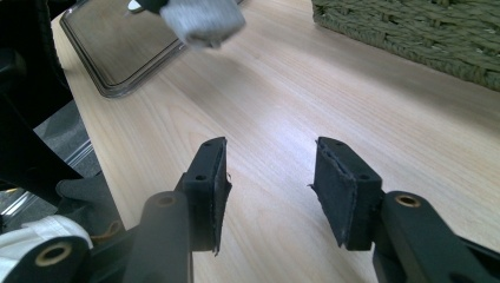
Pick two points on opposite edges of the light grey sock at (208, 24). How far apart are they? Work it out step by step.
Real span ≈ 4.8 cm
Edges: (168, 24), (244, 24)
Span in the image = 244 - 168 = 76 px
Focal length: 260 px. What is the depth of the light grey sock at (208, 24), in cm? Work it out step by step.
Depth = focal length · real span / span in the image = 260 · 4.8 / 76 = 16.4 cm
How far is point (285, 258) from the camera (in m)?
0.124
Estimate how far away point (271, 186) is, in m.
0.145
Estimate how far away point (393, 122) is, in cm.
14.0
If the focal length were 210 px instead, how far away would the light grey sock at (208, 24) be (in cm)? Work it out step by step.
Depth = focal length · real span / span in the image = 210 · 4.8 / 76 = 13.3 cm
